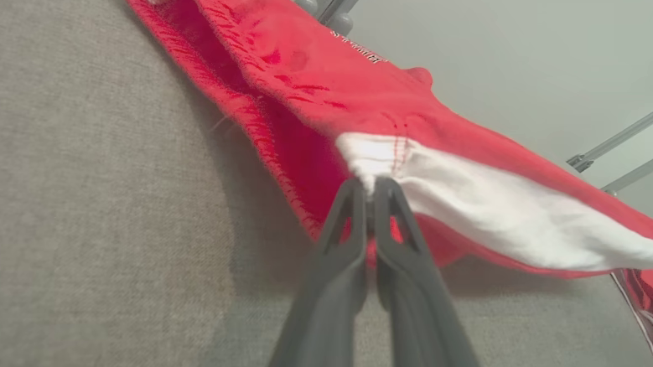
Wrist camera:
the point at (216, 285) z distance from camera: 14.1 cm
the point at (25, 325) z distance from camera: 11.0 cm
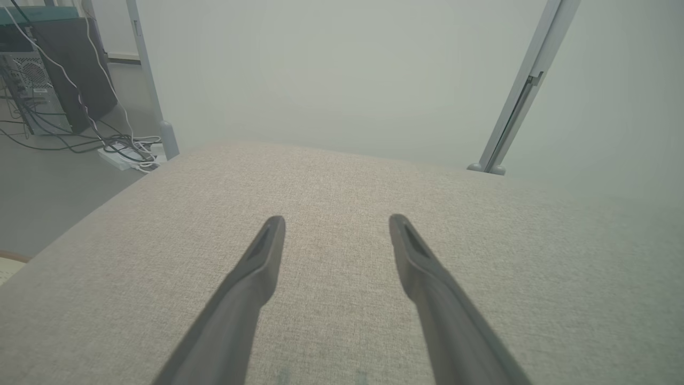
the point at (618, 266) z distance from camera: 25.1 cm
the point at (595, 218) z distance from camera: 32.6 cm
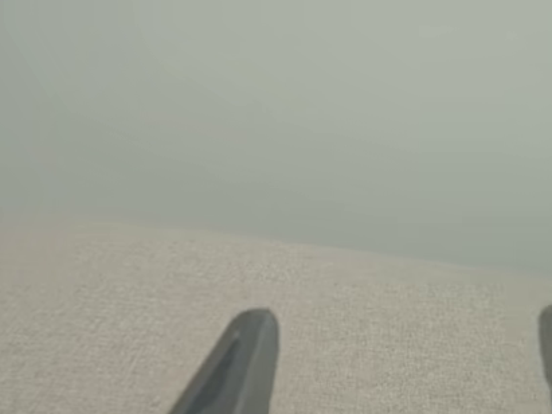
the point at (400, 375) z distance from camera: 30.3 cm
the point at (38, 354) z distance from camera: 31.9 cm
